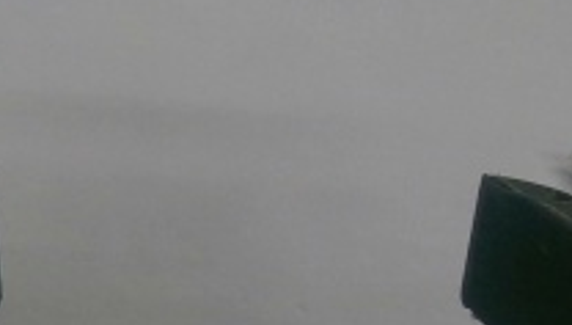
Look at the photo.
farther target (the spot at pixel column 323, row 17, the spot at pixel column 119, row 152): The spot at pixel column 323, row 17
depth of the spot at pixel column 127, row 67: 17.3 centimetres
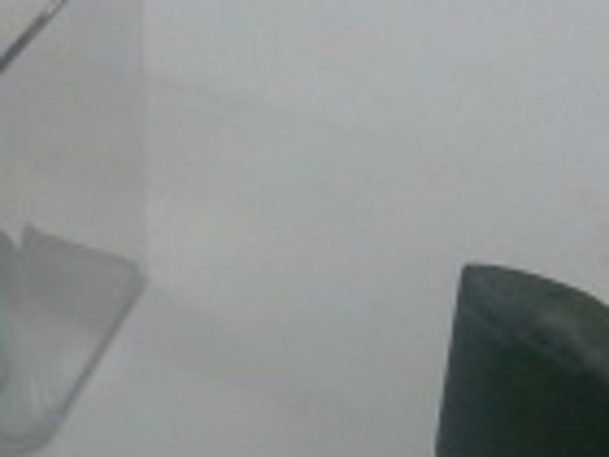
farther target (the spot at pixel column 563, row 115, the holder near column 76, row 58): The spot at pixel column 563, row 115
depth of the spot at pixel column 154, row 158: 25.5 centimetres
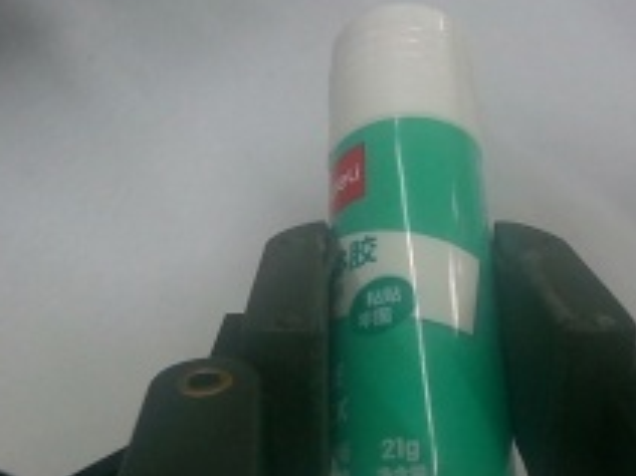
depth of the spot at pixel column 305, row 269: 8.6 centimetres
